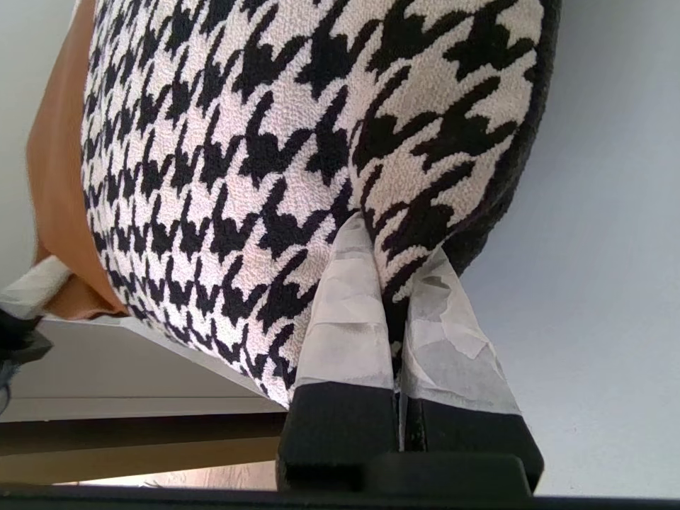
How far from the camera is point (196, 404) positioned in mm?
598

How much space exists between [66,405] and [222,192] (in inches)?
18.00

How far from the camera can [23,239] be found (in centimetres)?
46.2

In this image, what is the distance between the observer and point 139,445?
2.301ft

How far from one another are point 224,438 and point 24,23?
647 millimetres

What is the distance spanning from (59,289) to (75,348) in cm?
18.9

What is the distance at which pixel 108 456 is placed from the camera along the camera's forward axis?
0.678 meters

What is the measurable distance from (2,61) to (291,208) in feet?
1.498

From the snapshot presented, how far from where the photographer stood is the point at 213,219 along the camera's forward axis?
186 mm

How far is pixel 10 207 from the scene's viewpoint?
45.4cm

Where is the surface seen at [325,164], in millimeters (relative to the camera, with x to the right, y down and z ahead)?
(-5, -30, 151)

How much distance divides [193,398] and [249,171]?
50.3cm

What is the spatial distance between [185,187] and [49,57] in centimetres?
39.8

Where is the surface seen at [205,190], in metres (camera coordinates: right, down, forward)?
(-0.055, -0.026, 0.188)

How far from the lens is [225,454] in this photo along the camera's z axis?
75.2cm

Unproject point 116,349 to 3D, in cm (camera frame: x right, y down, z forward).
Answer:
(-26.2, 11.2, 53.4)

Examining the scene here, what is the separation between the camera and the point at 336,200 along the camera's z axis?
5.94 inches

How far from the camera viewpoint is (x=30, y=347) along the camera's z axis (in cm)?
35.0

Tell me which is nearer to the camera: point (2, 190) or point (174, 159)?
point (174, 159)
